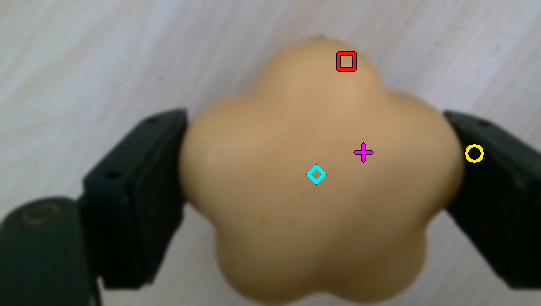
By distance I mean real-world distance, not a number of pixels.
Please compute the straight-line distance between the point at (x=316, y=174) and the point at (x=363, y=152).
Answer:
around 1.0 centimetres
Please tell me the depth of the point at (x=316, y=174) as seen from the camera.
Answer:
around 6.9 centimetres
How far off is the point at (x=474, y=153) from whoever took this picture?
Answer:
around 8.2 centimetres
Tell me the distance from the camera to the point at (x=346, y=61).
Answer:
around 6.9 centimetres
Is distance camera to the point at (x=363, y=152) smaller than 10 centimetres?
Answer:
yes
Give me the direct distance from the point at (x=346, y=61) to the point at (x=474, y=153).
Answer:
around 3.9 centimetres
